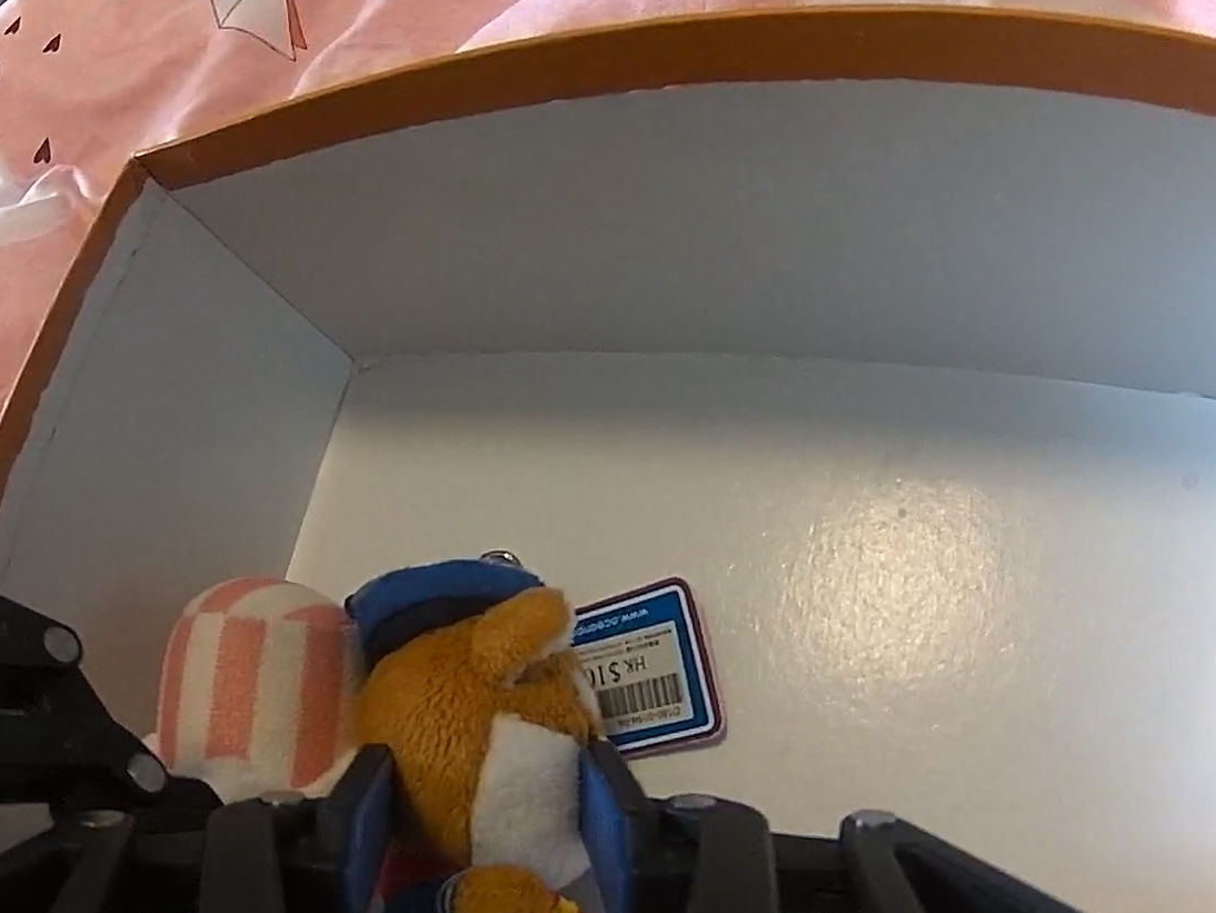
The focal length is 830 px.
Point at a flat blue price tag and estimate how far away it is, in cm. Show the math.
Location: (655, 670)
Endpoints: (626, 593), (667, 749)
Apparent size = √((667 - 626)² + (749 - 593)²) = 161 px
Physical size ≈ 3.9 cm
Distance from the camera = focal length · physical size / apparent size = 830 · 3.9 / 161 = 20.1 cm
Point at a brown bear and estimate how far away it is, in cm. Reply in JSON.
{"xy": [471, 708], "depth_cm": 13.4}
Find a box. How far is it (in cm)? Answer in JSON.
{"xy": [727, 52], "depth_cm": 12.3}
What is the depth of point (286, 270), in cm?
22.7
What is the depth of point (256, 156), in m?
0.179
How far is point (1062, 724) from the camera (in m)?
0.155
